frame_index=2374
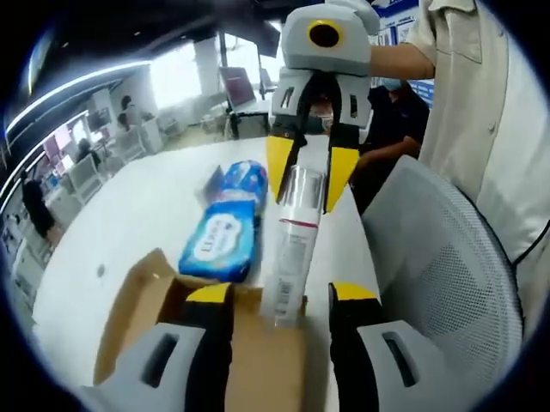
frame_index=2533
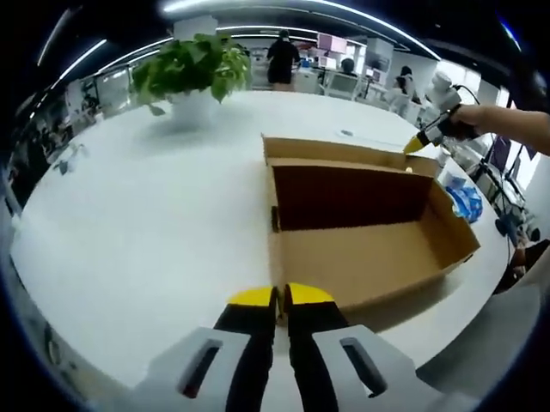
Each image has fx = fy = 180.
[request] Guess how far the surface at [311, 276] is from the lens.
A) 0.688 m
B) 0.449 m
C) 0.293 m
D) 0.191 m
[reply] D
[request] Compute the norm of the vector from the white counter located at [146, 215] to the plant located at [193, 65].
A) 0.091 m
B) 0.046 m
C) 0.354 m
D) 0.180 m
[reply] C
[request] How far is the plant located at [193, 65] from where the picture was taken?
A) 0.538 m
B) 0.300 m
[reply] B
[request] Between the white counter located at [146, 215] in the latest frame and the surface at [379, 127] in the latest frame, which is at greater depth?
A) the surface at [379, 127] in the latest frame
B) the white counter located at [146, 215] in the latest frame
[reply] A
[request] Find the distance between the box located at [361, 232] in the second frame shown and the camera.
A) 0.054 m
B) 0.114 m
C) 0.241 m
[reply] C
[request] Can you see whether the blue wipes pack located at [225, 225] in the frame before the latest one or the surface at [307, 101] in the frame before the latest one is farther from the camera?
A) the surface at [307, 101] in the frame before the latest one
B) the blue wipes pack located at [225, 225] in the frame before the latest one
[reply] B
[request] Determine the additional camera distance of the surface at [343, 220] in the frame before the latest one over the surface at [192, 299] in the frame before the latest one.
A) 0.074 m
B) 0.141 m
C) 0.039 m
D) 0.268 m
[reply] D
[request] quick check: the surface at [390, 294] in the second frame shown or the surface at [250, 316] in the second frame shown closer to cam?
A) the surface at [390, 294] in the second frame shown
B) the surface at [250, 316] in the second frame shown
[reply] B
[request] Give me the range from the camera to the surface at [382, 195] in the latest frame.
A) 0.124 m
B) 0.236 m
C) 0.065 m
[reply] B
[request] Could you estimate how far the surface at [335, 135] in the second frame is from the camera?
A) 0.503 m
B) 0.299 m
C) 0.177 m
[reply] A
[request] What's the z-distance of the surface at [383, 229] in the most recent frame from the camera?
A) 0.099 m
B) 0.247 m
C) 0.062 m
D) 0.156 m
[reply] B
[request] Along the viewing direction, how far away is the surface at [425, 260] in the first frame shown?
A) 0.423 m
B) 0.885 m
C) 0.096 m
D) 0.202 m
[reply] D
